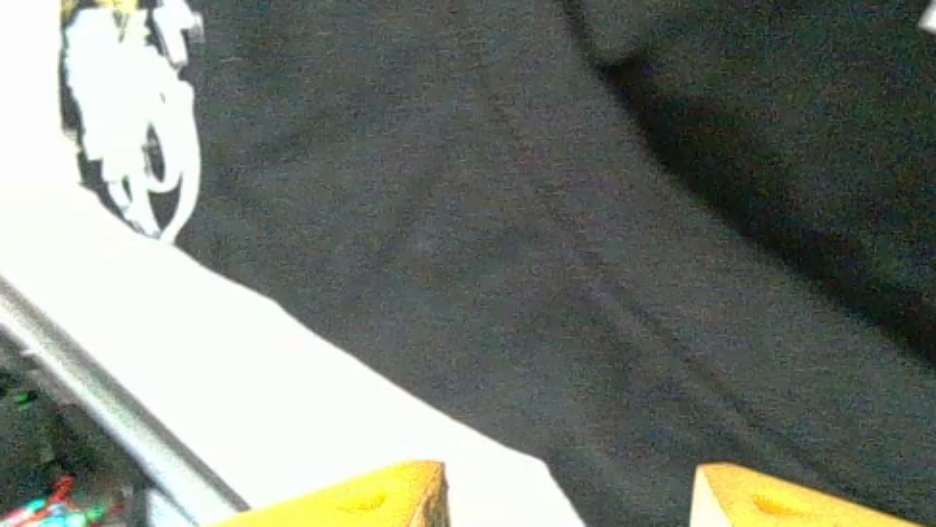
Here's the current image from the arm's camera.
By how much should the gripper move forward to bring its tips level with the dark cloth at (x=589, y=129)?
6.3cm.
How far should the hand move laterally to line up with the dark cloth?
Right by 0.3cm.
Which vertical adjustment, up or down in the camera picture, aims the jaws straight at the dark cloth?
Up.
